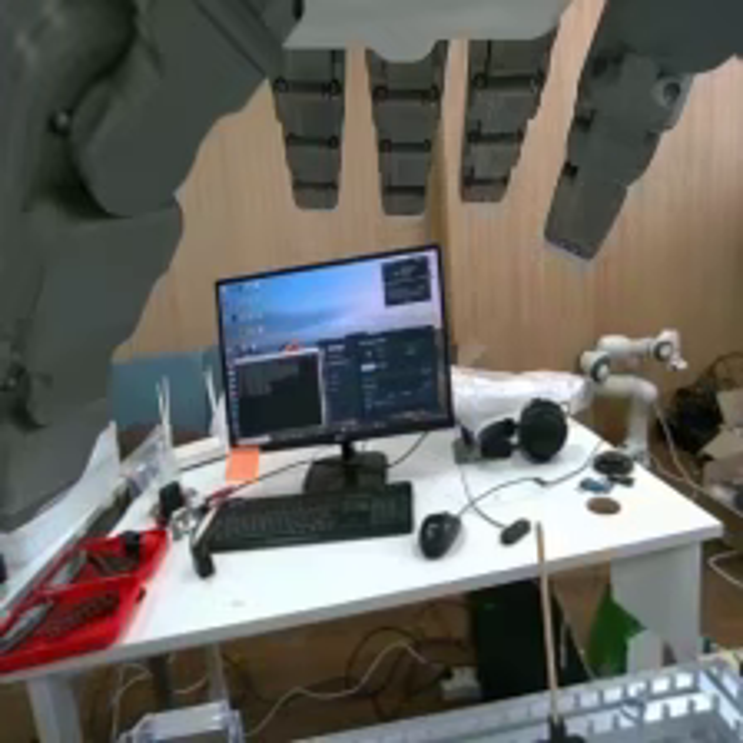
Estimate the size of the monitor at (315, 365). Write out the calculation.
Physical size ~ 52.1 cm
Opposite edges: (226, 375), (444, 353)
Size in pixels = sqrt((444 - 226)**2 + (375 - 353)**2) = 219 px
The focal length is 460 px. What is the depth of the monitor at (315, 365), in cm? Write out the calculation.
Distance from the camera = focal length * physical size / size in pixels = 460 * 52.1 / 219 = 109.4 cm
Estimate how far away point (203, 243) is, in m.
2.623
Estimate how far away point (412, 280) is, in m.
1.057
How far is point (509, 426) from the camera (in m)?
1.137
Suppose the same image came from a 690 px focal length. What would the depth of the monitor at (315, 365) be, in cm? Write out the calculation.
Distance from the camera = focal length * physical size / size in pixels = 690 * 52.1 / 219 = 164.2 cm
